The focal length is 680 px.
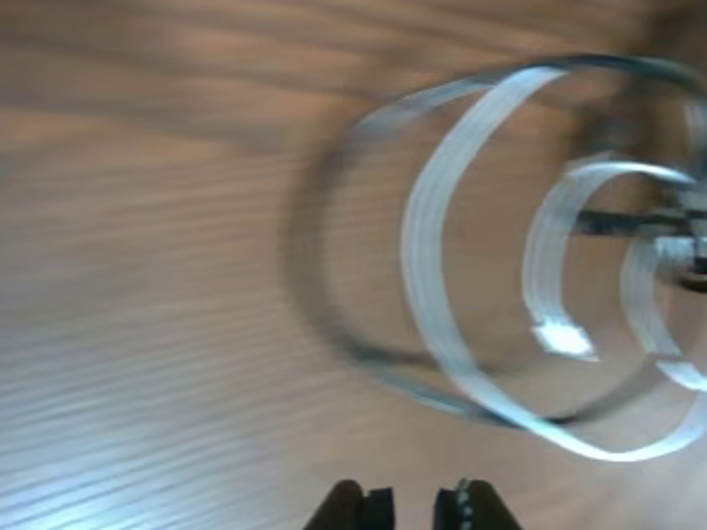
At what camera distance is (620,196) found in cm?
32.1

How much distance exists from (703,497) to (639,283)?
0.543 feet

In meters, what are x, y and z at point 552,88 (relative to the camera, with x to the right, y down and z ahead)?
(0.086, -0.076, 0.287)

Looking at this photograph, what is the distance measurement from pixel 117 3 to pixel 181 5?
18mm

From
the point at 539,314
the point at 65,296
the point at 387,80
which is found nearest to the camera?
the point at 65,296

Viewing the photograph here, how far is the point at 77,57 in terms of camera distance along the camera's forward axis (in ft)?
0.610

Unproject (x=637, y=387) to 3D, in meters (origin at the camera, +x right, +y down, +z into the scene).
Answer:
(0.151, 0.065, 0.345)

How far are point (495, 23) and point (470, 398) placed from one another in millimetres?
152

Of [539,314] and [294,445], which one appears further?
[539,314]

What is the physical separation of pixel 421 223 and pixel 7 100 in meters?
0.138

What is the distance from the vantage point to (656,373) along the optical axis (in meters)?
0.354

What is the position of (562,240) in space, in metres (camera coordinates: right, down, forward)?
(0.095, -0.011, 0.300)

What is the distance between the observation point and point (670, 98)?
13.25 inches

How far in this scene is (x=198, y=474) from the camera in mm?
216

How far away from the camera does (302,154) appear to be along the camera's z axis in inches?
8.84

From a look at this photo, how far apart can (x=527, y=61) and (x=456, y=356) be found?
126 millimetres

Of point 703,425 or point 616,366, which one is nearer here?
point 616,366

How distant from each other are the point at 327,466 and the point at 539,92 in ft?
0.576

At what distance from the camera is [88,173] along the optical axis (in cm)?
19.0

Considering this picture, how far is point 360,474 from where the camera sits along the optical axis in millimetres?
251

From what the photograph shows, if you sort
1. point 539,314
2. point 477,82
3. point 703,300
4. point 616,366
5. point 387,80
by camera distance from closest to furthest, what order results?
point 387,80 < point 477,82 < point 539,314 < point 616,366 < point 703,300

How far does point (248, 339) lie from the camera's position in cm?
22.1

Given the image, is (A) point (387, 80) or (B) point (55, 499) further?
(A) point (387, 80)
